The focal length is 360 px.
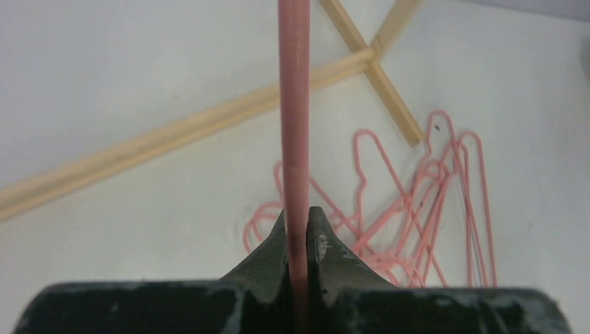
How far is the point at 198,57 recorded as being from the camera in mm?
482

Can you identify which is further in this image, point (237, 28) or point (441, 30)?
point (441, 30)

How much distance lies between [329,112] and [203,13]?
0.731 feet

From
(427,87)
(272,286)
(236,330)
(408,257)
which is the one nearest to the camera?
(236,330)

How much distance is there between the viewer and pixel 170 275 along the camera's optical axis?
39.3 cm

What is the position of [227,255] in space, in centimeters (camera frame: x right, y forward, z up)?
(-7.5, 41.0, -10.0)

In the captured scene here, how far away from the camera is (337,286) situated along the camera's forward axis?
71 millimetres

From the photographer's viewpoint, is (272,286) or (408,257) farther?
(408,257)

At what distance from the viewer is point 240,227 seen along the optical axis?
1.384 ft

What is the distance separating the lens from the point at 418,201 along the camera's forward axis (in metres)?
0.470

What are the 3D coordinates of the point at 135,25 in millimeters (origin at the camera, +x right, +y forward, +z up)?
(-210, 481, 187)

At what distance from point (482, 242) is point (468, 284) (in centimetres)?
6.0

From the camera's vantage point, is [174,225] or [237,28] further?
[237,28]

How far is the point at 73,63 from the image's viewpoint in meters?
0.450

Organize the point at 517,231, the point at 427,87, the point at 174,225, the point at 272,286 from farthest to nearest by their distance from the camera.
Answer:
the point at 427,87
the point at 517,231
the point at 174,225
the point at 272,286

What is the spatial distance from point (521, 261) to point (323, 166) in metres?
0.297

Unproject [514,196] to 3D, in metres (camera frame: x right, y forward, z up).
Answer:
(0.314, 0.500, -0.043)

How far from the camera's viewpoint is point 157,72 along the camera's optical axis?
465mm

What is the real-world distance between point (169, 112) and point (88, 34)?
14.9 cm

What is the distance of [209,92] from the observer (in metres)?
0.469

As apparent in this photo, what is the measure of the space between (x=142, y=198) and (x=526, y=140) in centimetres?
54.6

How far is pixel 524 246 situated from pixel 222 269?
1.319ft

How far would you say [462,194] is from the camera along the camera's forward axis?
1.594 feet
